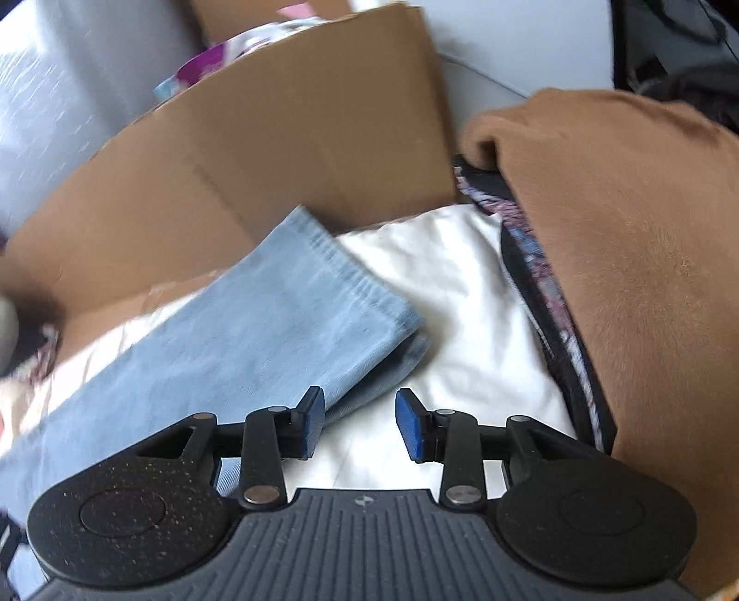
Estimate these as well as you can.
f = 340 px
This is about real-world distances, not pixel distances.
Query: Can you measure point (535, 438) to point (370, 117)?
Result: ~293 millimeters
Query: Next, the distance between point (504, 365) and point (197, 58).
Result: ~446 millimeters
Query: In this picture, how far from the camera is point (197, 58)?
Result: ~281 millimeters
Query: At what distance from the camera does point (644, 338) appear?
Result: ~102 millimeters
